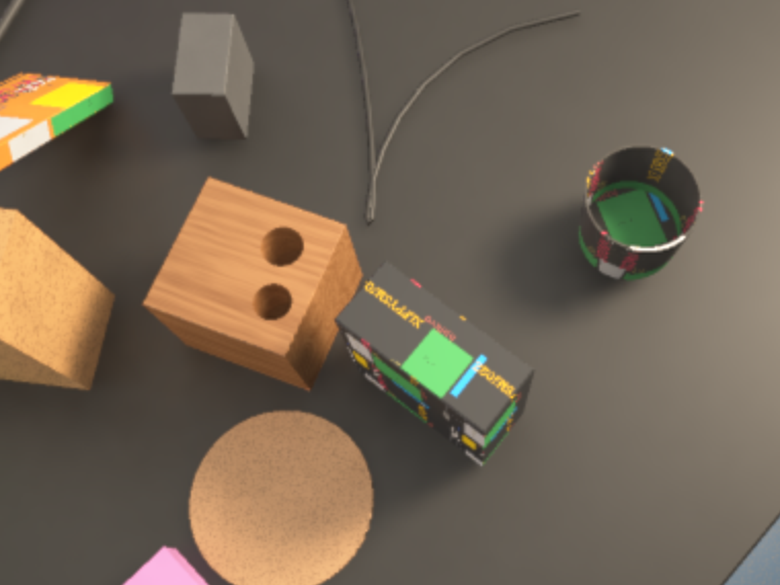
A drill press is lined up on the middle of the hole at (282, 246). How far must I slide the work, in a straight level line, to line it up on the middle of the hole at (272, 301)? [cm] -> 2.8
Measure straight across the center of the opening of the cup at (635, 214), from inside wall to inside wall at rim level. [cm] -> 5.6
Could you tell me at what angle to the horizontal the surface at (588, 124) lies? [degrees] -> 0
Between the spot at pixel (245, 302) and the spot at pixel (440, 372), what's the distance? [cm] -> 10.1
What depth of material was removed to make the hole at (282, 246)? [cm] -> 2.7
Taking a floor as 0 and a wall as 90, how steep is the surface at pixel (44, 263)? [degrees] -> 90
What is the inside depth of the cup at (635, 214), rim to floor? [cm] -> 3.9
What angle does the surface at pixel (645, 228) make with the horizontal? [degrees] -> 0
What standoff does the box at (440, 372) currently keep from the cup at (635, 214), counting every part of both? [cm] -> 8.7
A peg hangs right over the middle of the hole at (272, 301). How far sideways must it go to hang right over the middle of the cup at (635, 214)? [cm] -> 18.8
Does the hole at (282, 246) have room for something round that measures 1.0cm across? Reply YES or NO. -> YES
